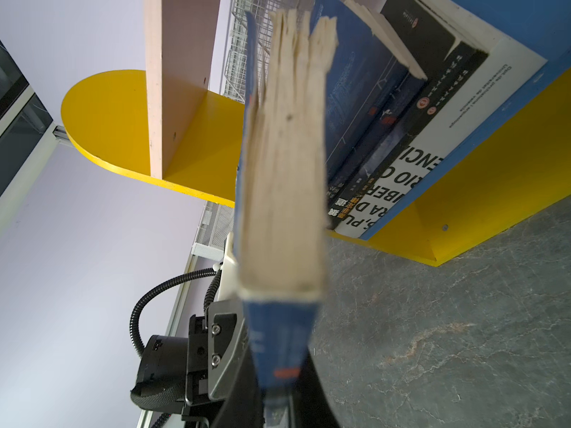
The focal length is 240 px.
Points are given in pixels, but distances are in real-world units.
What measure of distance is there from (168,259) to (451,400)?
781 mm

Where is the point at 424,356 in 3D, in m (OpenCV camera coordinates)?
(0.198, 0.192, 0.361)

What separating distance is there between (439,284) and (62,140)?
114.9cm

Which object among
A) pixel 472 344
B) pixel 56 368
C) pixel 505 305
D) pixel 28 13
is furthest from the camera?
pixel 56 368

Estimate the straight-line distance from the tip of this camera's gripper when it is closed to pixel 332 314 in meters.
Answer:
0.560

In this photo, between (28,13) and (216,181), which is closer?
(216,181)

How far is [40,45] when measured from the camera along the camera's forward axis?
1.801 feet

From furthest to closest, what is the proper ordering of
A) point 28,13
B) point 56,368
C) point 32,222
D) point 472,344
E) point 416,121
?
point 32,222 → point 56,368 → point 28,13 → point 472,344 → point 416,121

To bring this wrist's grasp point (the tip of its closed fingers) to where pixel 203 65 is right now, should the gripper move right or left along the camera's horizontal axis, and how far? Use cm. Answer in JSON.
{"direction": "left", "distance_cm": 10.3}

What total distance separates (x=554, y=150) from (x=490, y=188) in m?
0.065

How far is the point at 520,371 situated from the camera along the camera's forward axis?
26.0 centimetres

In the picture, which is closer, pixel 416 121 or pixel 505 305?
pixel 416 121

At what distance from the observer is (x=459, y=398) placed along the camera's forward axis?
306 mm

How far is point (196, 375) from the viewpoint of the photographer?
0.204 metres

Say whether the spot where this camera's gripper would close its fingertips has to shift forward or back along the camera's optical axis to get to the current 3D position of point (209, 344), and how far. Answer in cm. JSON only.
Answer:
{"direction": "forward", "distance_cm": 10.0}

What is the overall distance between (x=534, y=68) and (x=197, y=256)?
83.3 centimetres

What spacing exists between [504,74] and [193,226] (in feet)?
2.836

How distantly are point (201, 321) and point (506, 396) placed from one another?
0.321 metres

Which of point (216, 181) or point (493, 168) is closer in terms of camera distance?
point (216, 181)

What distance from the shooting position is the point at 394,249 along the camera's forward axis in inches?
13.60

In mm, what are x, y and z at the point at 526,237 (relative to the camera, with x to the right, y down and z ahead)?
(266, 24, 280)

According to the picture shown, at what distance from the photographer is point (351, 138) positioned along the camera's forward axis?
0.211 meters

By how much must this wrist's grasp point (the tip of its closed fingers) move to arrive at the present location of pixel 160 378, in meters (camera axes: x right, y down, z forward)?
(-0.121, 0.108, 0.145)

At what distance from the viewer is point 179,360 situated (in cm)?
25.0

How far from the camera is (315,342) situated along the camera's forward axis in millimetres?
653

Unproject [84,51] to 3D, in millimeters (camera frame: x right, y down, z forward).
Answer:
(-495, -375, 555)

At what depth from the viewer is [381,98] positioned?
18.2cm
